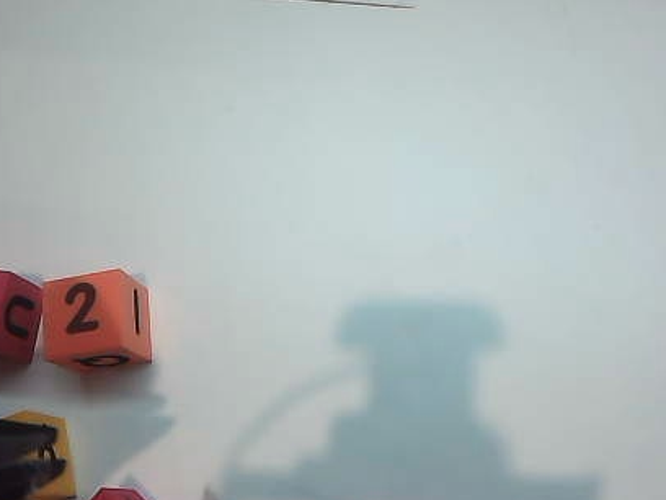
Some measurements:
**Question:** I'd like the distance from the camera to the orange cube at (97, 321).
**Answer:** around 447 mm

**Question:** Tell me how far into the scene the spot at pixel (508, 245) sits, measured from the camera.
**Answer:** around 484 mm

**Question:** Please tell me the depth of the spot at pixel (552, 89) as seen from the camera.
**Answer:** around 516 mm

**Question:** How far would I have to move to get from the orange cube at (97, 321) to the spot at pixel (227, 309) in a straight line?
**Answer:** around 87 mm

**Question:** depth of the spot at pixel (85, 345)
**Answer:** around 443 mm

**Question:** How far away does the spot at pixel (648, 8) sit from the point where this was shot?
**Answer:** around 527 mm

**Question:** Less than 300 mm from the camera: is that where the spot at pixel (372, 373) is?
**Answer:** no

